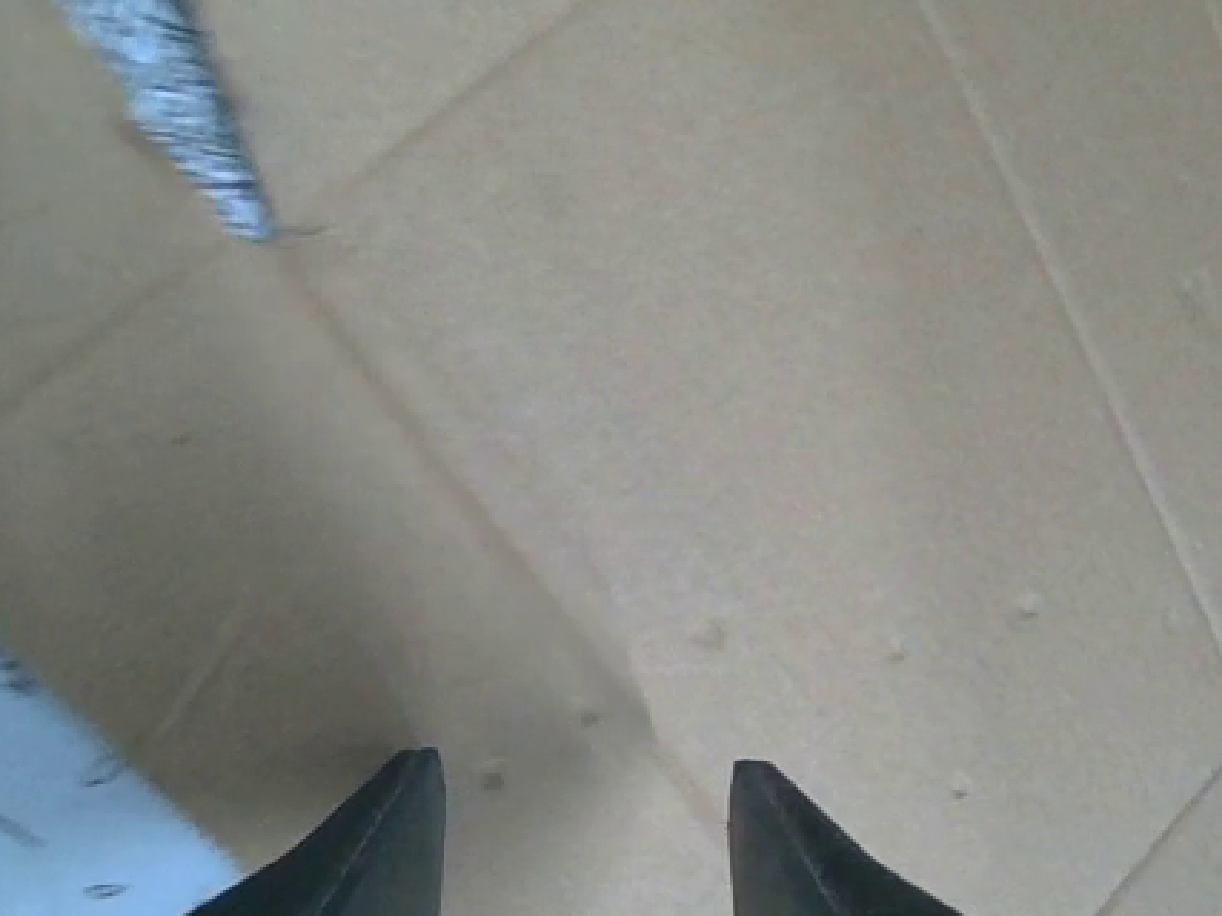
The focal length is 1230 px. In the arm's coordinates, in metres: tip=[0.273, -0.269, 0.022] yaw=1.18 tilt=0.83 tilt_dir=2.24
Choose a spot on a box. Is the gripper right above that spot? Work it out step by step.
Box: at (911, 313)
Where the gripper would land: (537, 748)
Error right in the image ≈ 0.059 m
Error up in the image ≈ 0.058 m
Image right, in the arm's axes = (cos(yaw), sin(yaw)) = (cos(1.18), sin(1.18)) = (0.381, 0.925)
Image up, in the arm's axes = (-sin(yaw), cos(yaw)) = (-0.925, 0.381)
Move = error right × image right + error up × image up = 0.059 × (0.381, 0.925) + 0.058 × (-0.925, 0.381) = (-0.031, 0.077) m
New position = tip + move = (0.273, -0.269) + (-0.031, 0.077) = (0.242, -0.192) m
Distance to move = √((-0.031)² + 0.077²) = 0.083 m
Lined up (within 0.02 m)? 0.083 ≥ 0.02, so no
